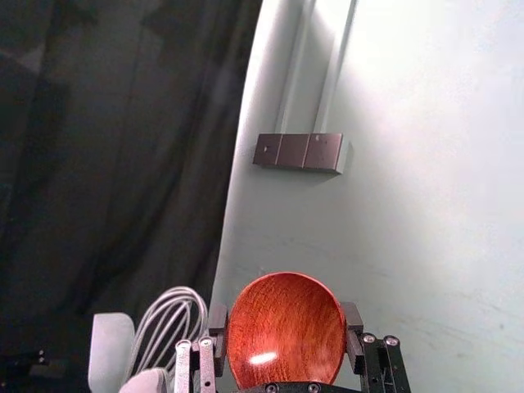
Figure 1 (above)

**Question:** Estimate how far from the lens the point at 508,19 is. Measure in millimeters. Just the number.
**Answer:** 589

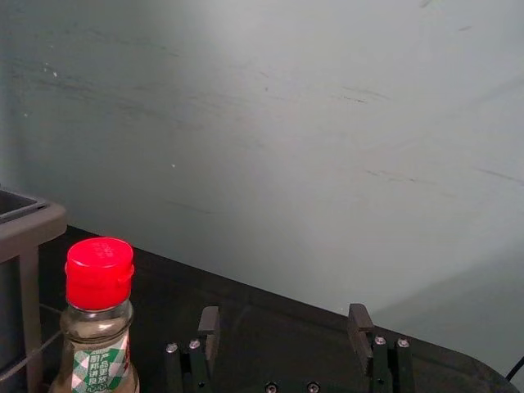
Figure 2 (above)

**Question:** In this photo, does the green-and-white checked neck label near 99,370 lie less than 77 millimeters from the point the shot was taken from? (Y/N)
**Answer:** N

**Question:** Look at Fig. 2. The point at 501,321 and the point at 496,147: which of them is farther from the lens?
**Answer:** point at 501,321

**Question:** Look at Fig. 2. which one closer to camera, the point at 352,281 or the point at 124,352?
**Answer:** point at 124,352

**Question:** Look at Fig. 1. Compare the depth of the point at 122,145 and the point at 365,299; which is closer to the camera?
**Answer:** point at 365,299

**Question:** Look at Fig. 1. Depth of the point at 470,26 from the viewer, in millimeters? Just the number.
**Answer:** 627

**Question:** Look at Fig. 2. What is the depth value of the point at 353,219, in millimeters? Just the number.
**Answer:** 677

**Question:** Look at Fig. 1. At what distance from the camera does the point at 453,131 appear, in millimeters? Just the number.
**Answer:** 616

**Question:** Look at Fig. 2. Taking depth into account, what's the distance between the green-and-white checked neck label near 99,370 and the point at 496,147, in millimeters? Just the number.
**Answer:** 680

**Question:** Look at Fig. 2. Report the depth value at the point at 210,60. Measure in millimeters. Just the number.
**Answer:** 649

